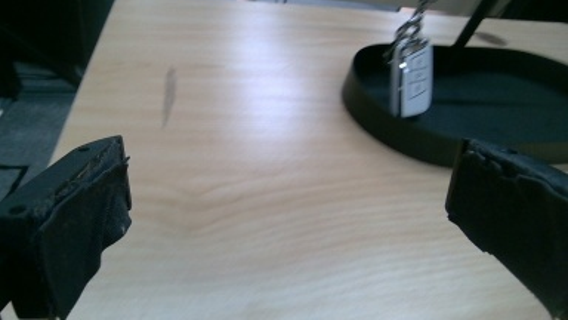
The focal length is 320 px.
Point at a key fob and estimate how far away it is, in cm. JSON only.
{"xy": [411, 57], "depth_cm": 27.6}
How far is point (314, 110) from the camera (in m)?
0.289
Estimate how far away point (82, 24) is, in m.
1.146
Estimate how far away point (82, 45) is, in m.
1.194
